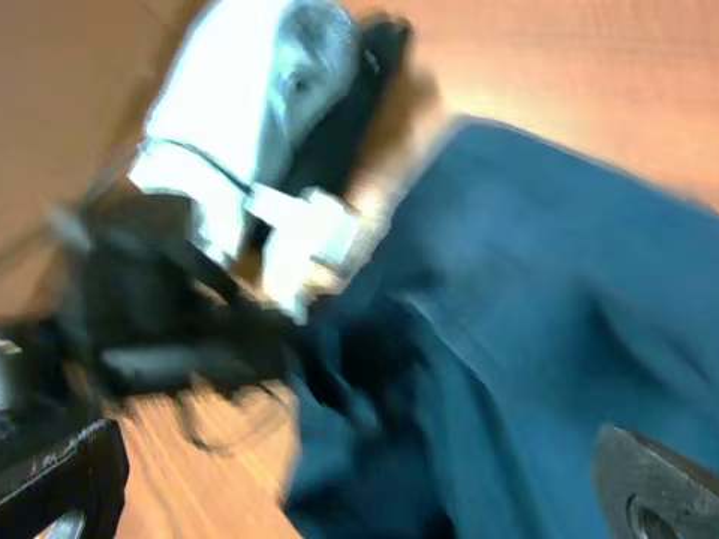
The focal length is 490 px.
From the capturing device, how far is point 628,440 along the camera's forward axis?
0.272ft

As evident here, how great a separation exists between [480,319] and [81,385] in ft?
0.78

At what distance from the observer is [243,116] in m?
0.45

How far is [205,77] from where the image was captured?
1.664 feet

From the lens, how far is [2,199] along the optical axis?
0.73 m

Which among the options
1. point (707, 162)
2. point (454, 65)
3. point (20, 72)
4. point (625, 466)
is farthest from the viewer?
point (20, 72)

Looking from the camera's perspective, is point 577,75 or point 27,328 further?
point 577,75

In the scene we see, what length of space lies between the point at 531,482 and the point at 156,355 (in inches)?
9.05

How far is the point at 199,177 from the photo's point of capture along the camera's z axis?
0.49 metres

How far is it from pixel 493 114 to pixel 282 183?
0.20 metres

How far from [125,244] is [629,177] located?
311 millimetres

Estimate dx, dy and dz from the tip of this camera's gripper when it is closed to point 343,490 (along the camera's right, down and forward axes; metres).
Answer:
(-0.012, 0.113, 0.229)

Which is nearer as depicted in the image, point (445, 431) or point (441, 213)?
point (445, 431)

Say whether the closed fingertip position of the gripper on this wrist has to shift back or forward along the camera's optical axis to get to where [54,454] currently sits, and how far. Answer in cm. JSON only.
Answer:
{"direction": "back", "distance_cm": 1.9}

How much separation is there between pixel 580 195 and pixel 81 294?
30.4 centimetres

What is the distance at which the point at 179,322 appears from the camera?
0.27 meters

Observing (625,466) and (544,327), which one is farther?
(544,327)

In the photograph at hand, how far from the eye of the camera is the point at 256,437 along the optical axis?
1.435 feet

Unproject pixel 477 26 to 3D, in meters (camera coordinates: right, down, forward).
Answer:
(0.107, -0.220, 0.435)

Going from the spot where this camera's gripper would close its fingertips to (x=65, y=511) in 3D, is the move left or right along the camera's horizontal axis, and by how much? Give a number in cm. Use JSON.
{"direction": "left", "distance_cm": 4.8}

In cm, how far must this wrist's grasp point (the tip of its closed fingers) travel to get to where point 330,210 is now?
22.1

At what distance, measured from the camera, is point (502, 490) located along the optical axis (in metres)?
0.30

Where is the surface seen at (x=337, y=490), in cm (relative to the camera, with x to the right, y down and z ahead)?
(-1.4, 14.8, 32.5)

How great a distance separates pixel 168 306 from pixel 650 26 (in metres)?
0.38

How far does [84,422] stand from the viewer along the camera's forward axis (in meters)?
0.25

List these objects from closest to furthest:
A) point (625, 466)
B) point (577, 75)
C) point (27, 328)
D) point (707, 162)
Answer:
1. point (625, 466)
2. point (27, 328)
3. point (707, 162)
4. point (577, 75)

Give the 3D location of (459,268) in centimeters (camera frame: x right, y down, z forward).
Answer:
(7.0, 0.0, 34.1)
